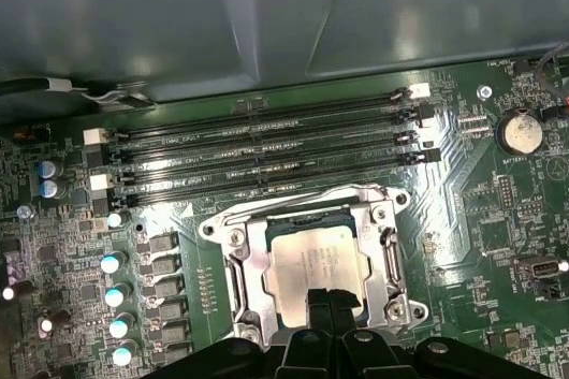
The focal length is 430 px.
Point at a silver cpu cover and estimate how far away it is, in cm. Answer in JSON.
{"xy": [353, 256], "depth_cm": 19.9}
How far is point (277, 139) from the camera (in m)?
0.205
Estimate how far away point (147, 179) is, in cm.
19.9
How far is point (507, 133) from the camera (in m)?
0.211
